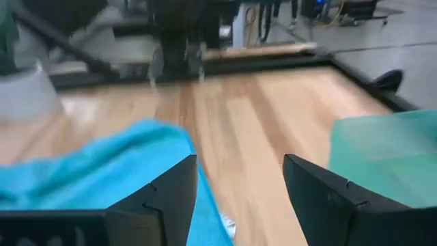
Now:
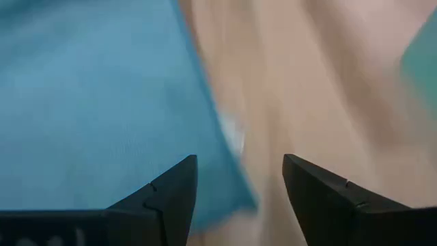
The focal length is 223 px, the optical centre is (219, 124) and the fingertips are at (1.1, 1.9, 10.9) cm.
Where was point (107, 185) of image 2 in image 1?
out of view
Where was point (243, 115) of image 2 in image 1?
[235, 216]
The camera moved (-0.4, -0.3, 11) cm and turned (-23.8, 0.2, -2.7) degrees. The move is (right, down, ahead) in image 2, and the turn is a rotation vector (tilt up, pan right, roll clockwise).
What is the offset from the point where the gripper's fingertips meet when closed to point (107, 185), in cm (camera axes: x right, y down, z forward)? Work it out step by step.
Match in image 1: out of view, so can't triangulate
Estimated depth: about 10.8 cm
Right of the camera = (x - centre x) * depth / focal length = (107 - 219) * 10.8 / 223 = -5.4 cm
Down from the camera = (y - centre y) * depth / focal length = (185 - 124) * 10.8 / 223 = 3.0 cm
From the fingertips = (right, down, depth) - fingertips = (-5.4, 3.0, 10.8) - (1.1, 1.9, 10.9) = (-6.5, 1.1, -0.1) cm
Would the fingertips close on that exact spot? no
